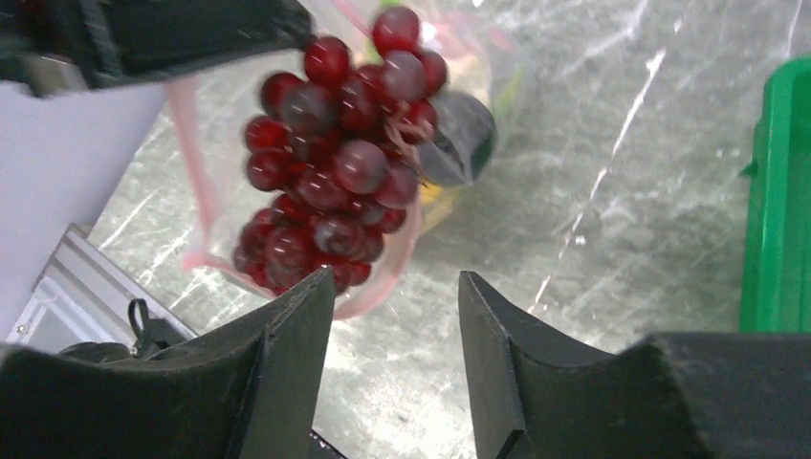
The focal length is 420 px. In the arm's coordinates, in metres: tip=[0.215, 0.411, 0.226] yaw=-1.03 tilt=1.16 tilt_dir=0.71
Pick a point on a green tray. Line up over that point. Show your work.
Green tray: pixel (776, 298)
Where the gripper would land: (495, 312)
Gap right in the picture: about 0.169 m
Gap up in the picture: about 0.002 m
Picture right, in the arm's axes = (cos(yaw), sin(yaw)) = (cos(-1.03), sin(-1.03)) = (0.515, -0.857)
Picture up, in the arm's axes = (-sin(yaw), cos(yaw)) = (0.857, 0.515)
Move = gap right * picture right + gap up * picture up = 0.169 * (0.515, -0.857) + 0.002 * (0.857, 0.515) = (0.089, -0.144) m
Target = tip + move = (0.215, 0.411) + (0.089, -0.144) = (0.304, 0.267) m
Distance to move = sqrt(0.089^2 + (-0.144)^2) = 0.169 m
Lined up already (within 0.02 m)? 0.169 >= 0.02, so no
